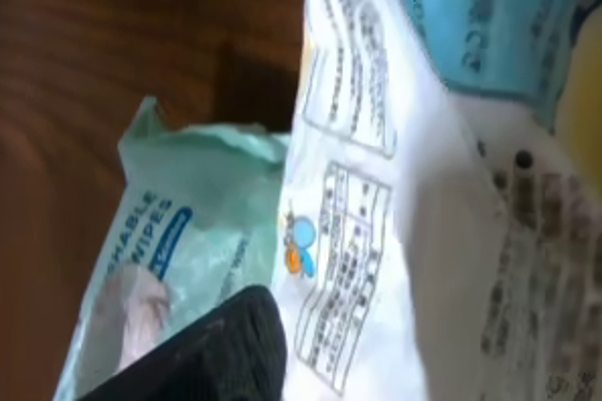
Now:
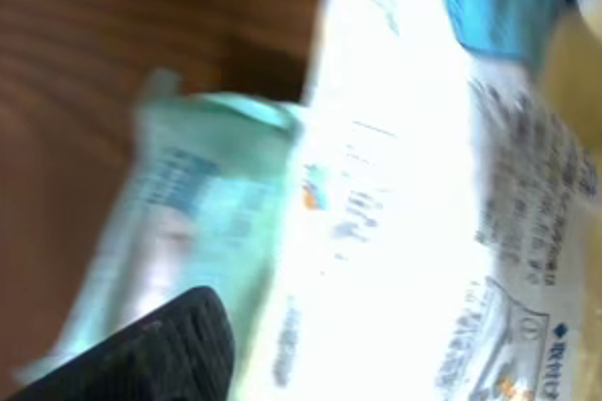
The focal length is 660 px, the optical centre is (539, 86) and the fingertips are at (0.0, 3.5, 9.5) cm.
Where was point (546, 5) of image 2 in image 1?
[557, 1]
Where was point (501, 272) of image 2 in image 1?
out of view
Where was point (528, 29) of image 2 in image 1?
[527, 43]
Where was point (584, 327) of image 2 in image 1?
out of view
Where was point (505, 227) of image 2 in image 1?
[514, 347]
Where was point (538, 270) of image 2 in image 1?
out of view
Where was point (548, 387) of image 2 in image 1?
out of view
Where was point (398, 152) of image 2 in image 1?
[382, 208]
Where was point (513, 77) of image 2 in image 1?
[507, 124]
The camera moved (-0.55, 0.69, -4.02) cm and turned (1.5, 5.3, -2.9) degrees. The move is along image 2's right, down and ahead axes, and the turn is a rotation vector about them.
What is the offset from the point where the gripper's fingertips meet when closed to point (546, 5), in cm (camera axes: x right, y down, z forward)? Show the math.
In image 1: (557, 1)
Lens distortion: small
Without the rotation = (557, 1) rotated by (-1.5, -5.3, 2.9) degrees = (500, 18)
Shift in x = 500 - 546 = -46 px
Pixels from centre = 500 - 539 = -39 px
Depth = (focal length × move right - pixels from centre × move ahead) / shift = (660 × (-0.55) - (-39) × (-4.02)) / (-46) = (-363 - 156.78) / (-46) = -519.78 / (-46) = 11.3 cm
Right of the camera = (x - centre x) × depth / focal length = (546 - 539) × 11.3 / 660 = 0.1 cm
Down from the camera = (y - centre y) × depth / focal length = (5 - 86) × 11.3 / 660 = -1.4 cm
Offset = (right, down, depth) - fingertips = (0.1, -1.4, 11.3) - (0.0, 3.5, 9.5) = (0.1, -4.9, 1.8) cm
Would closing now pinch that exact spot? no
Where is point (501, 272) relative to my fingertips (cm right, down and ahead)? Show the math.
In image 1: out of view, so can't triangulate
Depth by eye ≈ 11.7 cm
Right of the camera = (x - centre x) × depth / focal length = (501 - 539) × 11.7 / 660 = -0.7 cm
Down from the camera = (y - centre y) × depth / focal length = (272 - 86) × 11.7 / 660 = 3.3 cm
Offset = (right, down, depth) - fingertips = (-0.7, 3.3, 11.7) - (0.0, 3.5, 9.5) = (-0.7, -0.2, 2.2) cm
Would closing now pinch that exact spot? no
